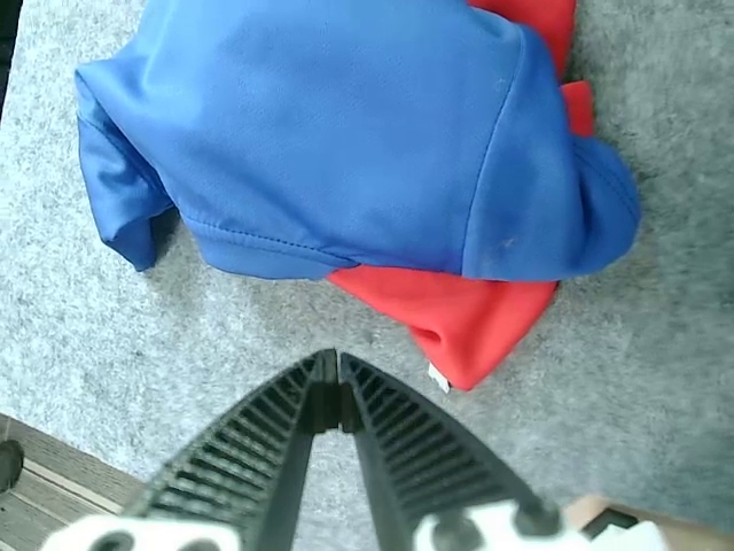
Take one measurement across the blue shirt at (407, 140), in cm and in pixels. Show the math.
Physical span ≈ 25.8 cm
Opposite edges: (80, 140), (596, 140)
Span in the image = 596 − 80 = 516 px
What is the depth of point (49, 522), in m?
1.295
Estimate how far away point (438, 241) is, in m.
0.219
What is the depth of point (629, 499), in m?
0.239
